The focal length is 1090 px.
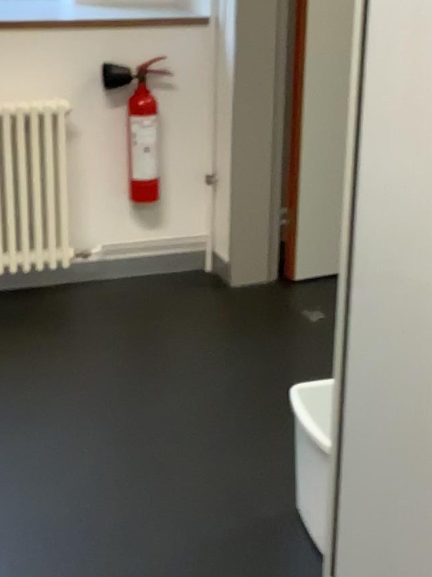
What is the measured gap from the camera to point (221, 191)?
4072 mm

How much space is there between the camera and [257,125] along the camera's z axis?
3887 mm

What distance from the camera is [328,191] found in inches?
162

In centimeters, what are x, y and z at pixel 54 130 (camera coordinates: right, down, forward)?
(-55, -54, 370)

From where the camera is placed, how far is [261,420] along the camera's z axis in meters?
3.09

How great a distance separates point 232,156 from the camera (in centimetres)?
397

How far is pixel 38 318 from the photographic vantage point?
3.71 meters

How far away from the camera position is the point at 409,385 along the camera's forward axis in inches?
72.2

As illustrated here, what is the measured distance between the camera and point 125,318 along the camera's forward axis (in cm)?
374

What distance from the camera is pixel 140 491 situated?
8.95 feet
